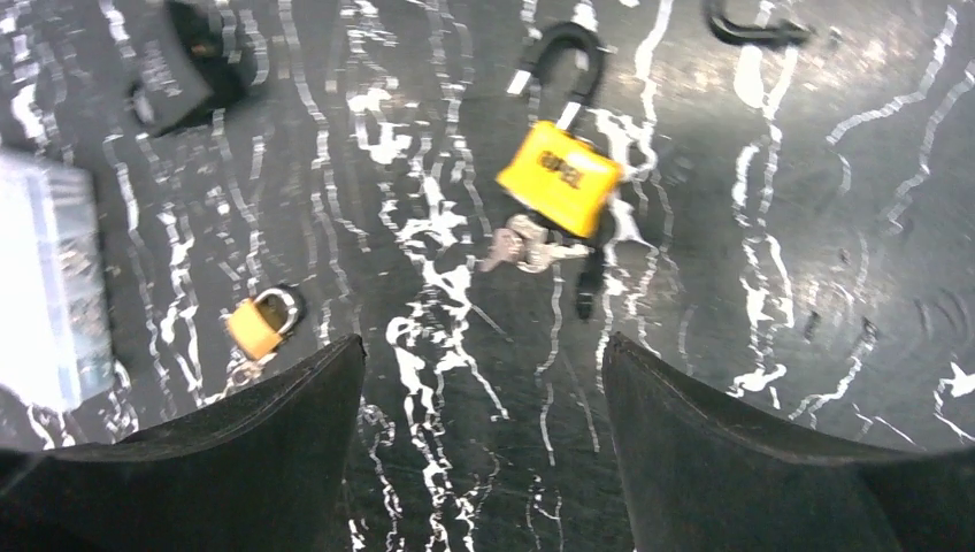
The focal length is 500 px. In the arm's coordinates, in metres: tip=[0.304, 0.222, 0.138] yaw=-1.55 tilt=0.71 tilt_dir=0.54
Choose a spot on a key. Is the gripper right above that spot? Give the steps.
Key: at (506, 252)
Where the gripper would land: (562, 256)
Error right in the image ≈ -0.025 m
Error up in the image ≈ 0.003 m
Image right, in the arm's axes = (cos(yaw), sin(yaw)) = (cos(-1.55), sin(-1.55)) = (0.021, -1.000)
Image up, in the arm's axes = (-sin(yaw), cos(yaw)) = (1.000, 0.021)
Move = error right × image right + error up × image up = -0.025 × (0.021, -1.000) + 0.003 × (1.000, 0.021) = (0.002, 0.025) m
Target = tip + move = (0.304, 0.222) + (0.002, 0.025) = (0.306, 0.247) m
Length of the move = √(0.002² + 0.025²) = 0.025 m
Lined up (within 0.02 m)? 0.025 ≥ 0.02, so no
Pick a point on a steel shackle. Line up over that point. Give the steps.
Steel shackle: at (567, 35)
Where the gripper would land: (562, 256)
Error right in the image ≈ -0.001 m
Error up in the image ≈ 0.104 m
Image right, in the arm's axes = (cos(yaw), sin(yaw)) = (cos(-1.55), sin(-1.55)) = (0.021, -1.000)
Image up, in the arm's axes = (-sin(yaw), cos(yaw)) = (1.000, 0.021)
Move = error right × image right + error up × image up = -0.001 × (0.021, -1.000) + 0.104 × (1.000, 0.021) = (0.104, 0.003) m
Target = tip + move = (0.304, 0.222) + (0.104, 0.003) = (0.408, 0.225) m
Length of the move = √(0.104² + 0.003²) = 0.104 m
Already lined up (within 0.02 m)? 0.104 ≥ 0.02, so no
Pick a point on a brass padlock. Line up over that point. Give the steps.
Brass padlock: at (262, 322)
Where the gripper would land: (562, 256)
Error right in the image ≈ -0.200 m
Error up in the image ≈ -0.060 m
Image right, in the arm's axes = (cos(yaw), sin(yaw)) = (cos(-1.55), sin(-1.55)) = (0.021, -1.000)
Image up, in the arm's axes = (-sin(yaw), cos(yaw)) = (1.000, 0.021)
Move = error right × image right + error up × image up = -0.200 × (0.021, -1.000) + (-0.060) × (1.000, 0.021) = (-0.064, 0.199) m
Target = tip + move = (0.304, 0.222) + (-0.064, 0.199) = (0.240, 0.421) m
Length of the move = √((-0.064)² + 0.199²) = 0.209 m
Already lined up (within 0.02 m)? 0.209 ≥ 0.02, so no
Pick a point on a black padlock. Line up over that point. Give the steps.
Black padlock: at (187, 85)
Where the gripper would land: (562, 256)
Error right in the image ≈ -0.215 m
Error up in the image ≈ 0.088 m
Image right, in the arm's axes = (cos(yaw), sin(yaw)) = (cos(-1.55), sin(-1.55)) = (0.021, -1.000)
Image up, in the arm's axes = (-sin(yaw), cos(yaw)) = (1.000, 0.021)
Move = error right × image right + error up × image up = -0.215 × (0.021, -1.000) + 0.088 × (1.000, 0.021) = (0.083, 0.217) m
Target = tip + move = (0.304, 0.222) + (0.083, 0.217) = (0.387, 0.439) m
Length of the move = √(0.083² + 0.217²) = 0.232 m
Already lined up (within 0.02 m)? 0.232 ≥ 0.02, so no
